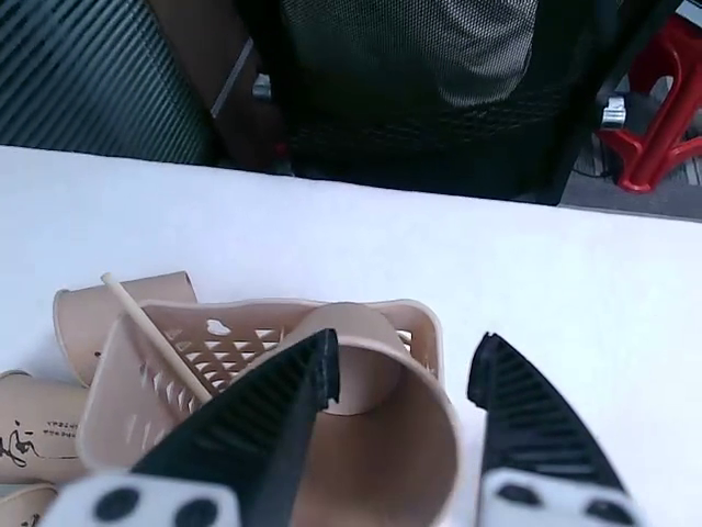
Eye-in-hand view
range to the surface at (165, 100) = 117.6 cm
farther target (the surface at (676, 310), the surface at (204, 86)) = The surface at (204, 86)
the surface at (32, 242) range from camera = 45.5 cm
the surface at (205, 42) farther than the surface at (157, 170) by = 67.2 cm
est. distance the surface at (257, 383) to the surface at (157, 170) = 43.5 cm
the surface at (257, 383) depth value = 10.9 cm
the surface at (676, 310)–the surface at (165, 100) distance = 114.6 cm
